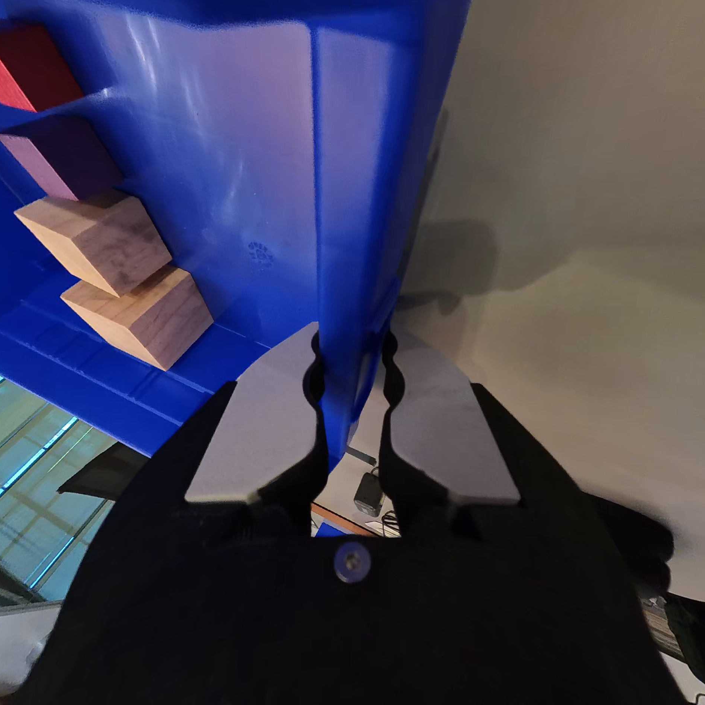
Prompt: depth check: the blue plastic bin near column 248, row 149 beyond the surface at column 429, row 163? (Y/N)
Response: Y

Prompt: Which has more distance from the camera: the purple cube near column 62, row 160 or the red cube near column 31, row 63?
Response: the purple cube

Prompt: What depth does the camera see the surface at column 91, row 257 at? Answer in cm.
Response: 15.1 cm

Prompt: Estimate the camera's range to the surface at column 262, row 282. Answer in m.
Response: 0.172 m

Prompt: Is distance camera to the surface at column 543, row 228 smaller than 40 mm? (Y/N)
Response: N

